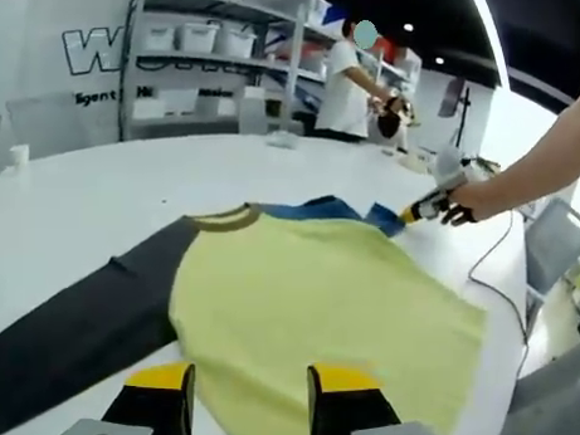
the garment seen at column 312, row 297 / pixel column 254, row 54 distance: 308.4 cm
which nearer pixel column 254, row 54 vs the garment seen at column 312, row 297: the garment seen at column 312, row 297
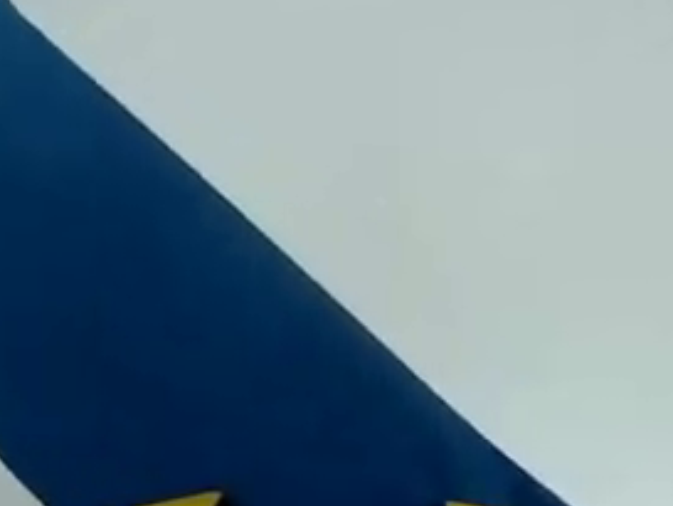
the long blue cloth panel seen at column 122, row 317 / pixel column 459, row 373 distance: 9.9 cm
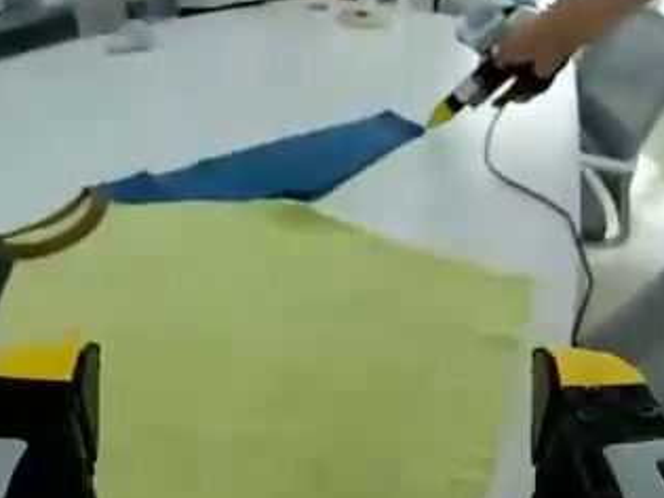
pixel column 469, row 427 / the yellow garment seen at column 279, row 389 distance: 12.5 cm
